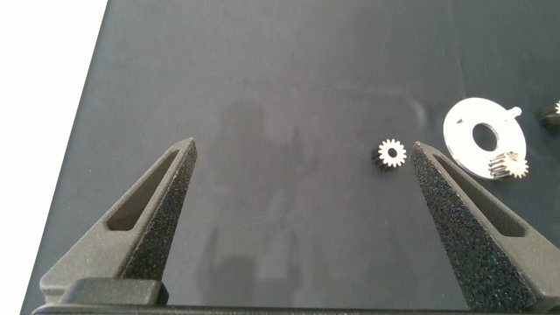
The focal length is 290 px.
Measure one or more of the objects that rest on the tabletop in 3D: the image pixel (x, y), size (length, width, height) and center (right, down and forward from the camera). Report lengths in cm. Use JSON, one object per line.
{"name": "small white gear", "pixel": [390, 153], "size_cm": [4.3, 4.0, 2.7], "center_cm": [16.0, -0.3, 42.0]}
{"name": "small white gear", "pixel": [509, 164], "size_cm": [4.0, 3.7, 3.9], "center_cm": [34.6, 1.7, 43.4]}

